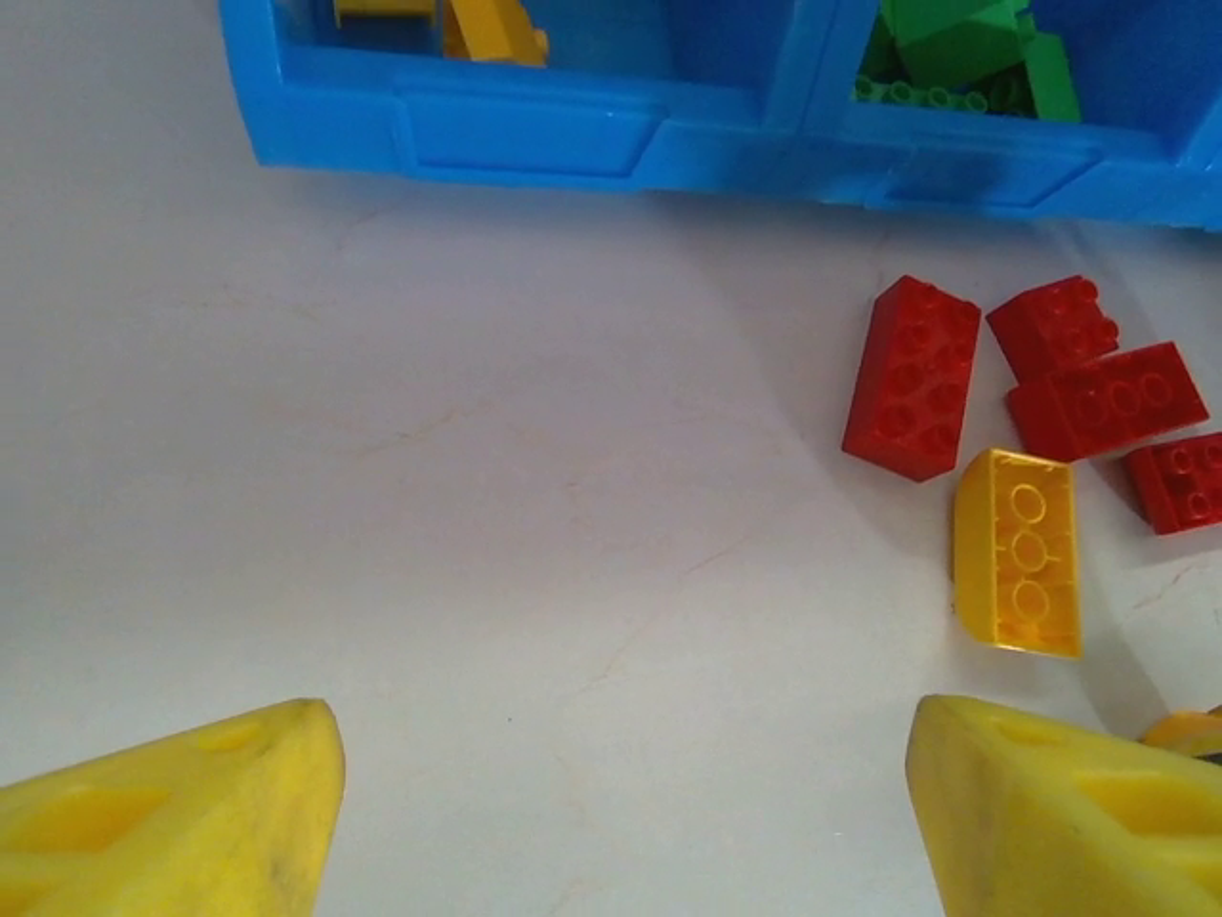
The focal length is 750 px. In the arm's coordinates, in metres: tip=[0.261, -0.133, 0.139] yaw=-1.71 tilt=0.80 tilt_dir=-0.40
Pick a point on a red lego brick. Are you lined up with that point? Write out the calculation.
Red lego brick: at (909, 400)
Going straight down, the gripper lands at: (509, 719)
Gap right in the picture ≈ 0.124 m
Gap up in the picture ≈ 0.097 m
Picture right, in the arm's axes = (cos(yaw), sin(yaw)) = (cos(-1.71), sin(-1.71)) = (-0.139, -0.990)
Picture up, in the arm's axes = (-sin(yaw), cos(yaw)) = (0.990, -0.139)
Move = gap right * picture right + gap up * picture up = 0.124 * (-0.139, -0.990) + 0.097 * (0.990, -0.139) = (0.079, -0.136) m
New position = tip + move = (0.261, -0.133) + (0.079, -0.136) = (0.340, -0.269) m
Distance to move = sqrt(0.079^2 + (-0.136)^2) = 0.157 m
Lined up (within 0.02 m)? 0.157 >= 0.02, so no
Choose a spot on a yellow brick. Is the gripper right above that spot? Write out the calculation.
Yellow brick: at (1016, 535)
Going straight down, the gripper lands at: (509, 719)
Gap right in the picture ≈ 0.157 m
Gap up in the picture ≈ 0.053 m
Picture right, in the arm's axes = (cos(yaw), sin(yaw)) = (cos(-1.71), sin(-1.71)) = (-0.139, -0.990)
Picture up, in the arm's axes = (-sin(yaw), cos(yaw)) = (0.990, -0.139)
Move = gap right * picture right + gap up * picture up = 0.157 * (-0.139, -0.990) + 0.053 * (0.990, -0.139) = (0.031, -0.163) m
New position = tip + move = (0.261, -0.133) + (0.031, -0.163) = (0.292, -0.296) m
Distance to move = sqrt(0.031^2 + (-0.163)^2) = 0.166 m
Lined up (within 0.02 m)? 0.166 >= 0.02, so no
